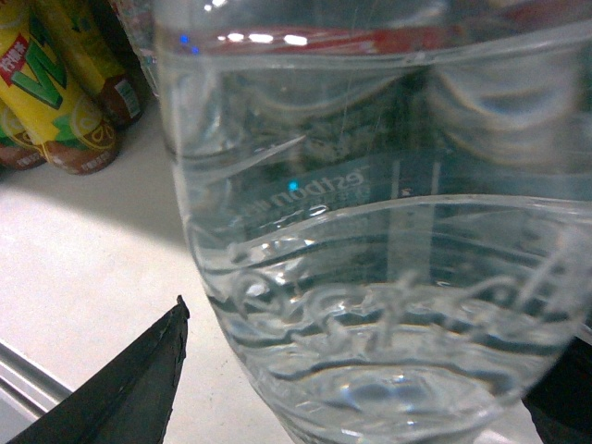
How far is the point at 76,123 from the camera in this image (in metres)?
0.310

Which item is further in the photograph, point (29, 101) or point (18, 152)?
point (18, 152)

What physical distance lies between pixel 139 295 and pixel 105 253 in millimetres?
57

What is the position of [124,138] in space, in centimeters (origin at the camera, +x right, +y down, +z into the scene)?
(-18.2, -9.4, 37.6)

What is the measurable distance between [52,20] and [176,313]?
12.50 inches

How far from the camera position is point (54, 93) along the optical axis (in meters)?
0.289

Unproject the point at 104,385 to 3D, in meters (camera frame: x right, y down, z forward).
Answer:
(-0.037, 0.030, 0.069)

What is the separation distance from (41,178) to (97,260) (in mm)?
149

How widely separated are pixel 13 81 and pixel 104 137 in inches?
2.94

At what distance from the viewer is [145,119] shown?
15.38 inches

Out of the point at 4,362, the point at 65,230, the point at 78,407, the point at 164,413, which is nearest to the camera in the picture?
the point at 78,407

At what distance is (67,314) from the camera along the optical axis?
24.7cm

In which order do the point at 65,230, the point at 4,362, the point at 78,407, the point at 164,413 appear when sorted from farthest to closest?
the point at 65,230, the point at 4,362, the point at 164,413, the point at 78,407

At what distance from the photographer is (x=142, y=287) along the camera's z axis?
0.826 ft

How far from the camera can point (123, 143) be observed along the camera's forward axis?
14.56 inches

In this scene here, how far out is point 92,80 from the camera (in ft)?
1.079

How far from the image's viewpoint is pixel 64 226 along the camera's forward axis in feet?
1.011

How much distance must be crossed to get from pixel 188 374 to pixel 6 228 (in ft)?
0.787

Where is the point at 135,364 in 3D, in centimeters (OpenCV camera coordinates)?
(-3.4, 2.8, 7.5)

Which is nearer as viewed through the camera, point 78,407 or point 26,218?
point 78,407

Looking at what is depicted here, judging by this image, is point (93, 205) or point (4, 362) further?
point (93, 205)

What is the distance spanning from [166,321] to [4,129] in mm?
362

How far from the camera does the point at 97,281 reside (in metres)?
0.262
